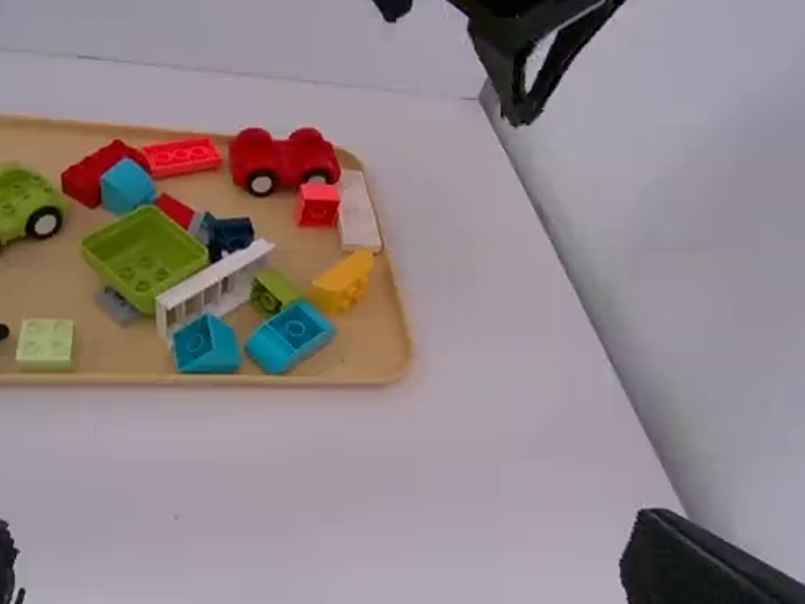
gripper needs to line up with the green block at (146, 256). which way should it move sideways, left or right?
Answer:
left
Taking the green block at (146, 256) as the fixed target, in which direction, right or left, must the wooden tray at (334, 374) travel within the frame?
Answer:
left
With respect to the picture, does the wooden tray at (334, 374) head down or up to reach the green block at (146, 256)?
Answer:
up
